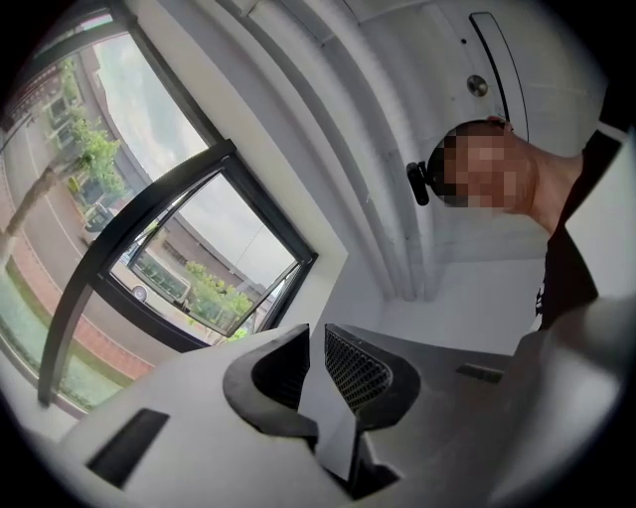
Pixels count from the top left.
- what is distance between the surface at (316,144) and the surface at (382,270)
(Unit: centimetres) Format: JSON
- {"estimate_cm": 111.7}
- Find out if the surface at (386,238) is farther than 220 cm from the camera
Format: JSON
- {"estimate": false}
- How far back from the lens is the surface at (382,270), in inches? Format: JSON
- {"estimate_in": 50.9}
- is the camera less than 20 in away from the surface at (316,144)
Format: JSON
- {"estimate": false}
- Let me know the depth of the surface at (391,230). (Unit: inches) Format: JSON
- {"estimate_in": 36.2}
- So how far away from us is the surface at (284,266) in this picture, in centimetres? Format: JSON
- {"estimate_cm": 109.7}
